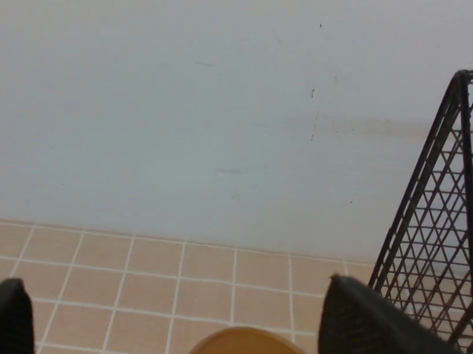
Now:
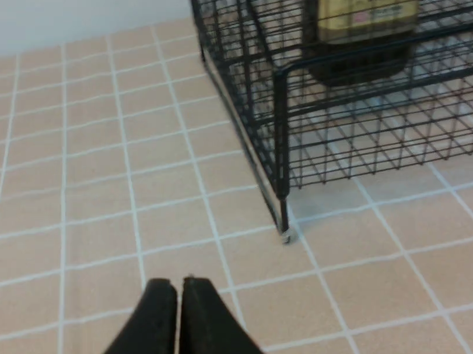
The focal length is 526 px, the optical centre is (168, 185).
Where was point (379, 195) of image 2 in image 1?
out of view
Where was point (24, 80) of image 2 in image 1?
[128, 288]
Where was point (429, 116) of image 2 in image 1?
out of view
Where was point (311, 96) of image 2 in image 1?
out of view
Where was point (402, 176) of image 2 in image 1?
out of view
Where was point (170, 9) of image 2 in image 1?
[313, 245]
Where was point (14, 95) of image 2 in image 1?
[113, 313]
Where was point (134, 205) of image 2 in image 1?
out of view
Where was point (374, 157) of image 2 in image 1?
out of view
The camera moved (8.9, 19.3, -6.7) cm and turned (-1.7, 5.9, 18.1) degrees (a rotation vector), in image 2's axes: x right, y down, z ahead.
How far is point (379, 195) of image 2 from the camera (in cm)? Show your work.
Same point in image 1: out of view, so can't triangulate
Depth by eye ≈ 32.5 cm
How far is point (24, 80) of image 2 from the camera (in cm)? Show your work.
Same point in image 1: (128, 288)
Lens distortion: small
Without the rotation = (128, 288) rotated by (1.7, -5.9, -18.1) degrees = (106, 289)
Parallax in y = 289 − 80 = 209 px
Pixels from centre = 289 − 185 = 104 px
Depth = (focal length × move down − pixels from centre × move ahead) ÷ parallax = (526 × 19.3 − 104 × (-6.7)) ÷ 209 = (10151.8 − (-696.8)) ÷ 209 = 10848.6 ÷ 209 = 51.9 cm
